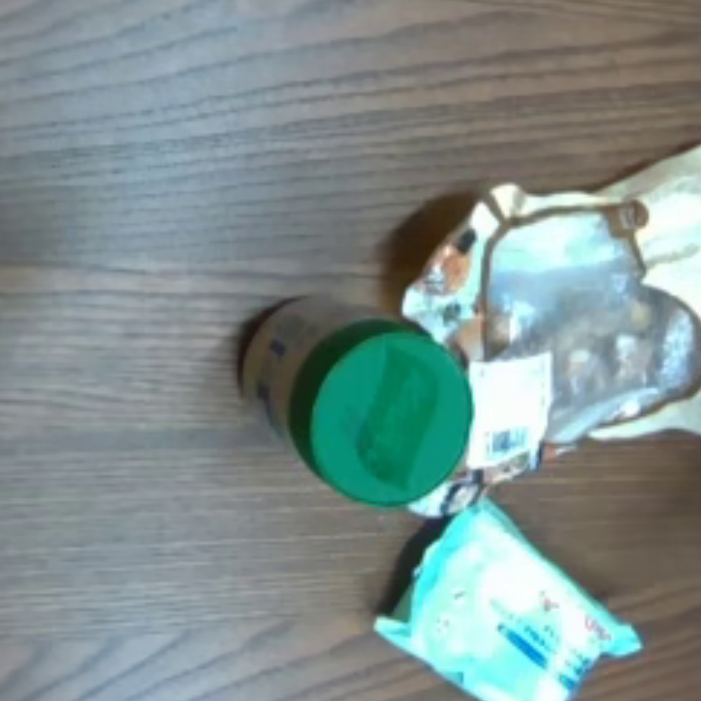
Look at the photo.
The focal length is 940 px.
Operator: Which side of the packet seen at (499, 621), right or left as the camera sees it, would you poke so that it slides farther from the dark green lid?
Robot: left
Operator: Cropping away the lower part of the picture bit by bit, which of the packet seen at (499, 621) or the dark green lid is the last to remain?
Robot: the dark green lid
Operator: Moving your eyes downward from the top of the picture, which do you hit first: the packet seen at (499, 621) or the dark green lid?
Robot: the dark green lid
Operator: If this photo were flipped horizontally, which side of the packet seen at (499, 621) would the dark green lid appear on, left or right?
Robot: right
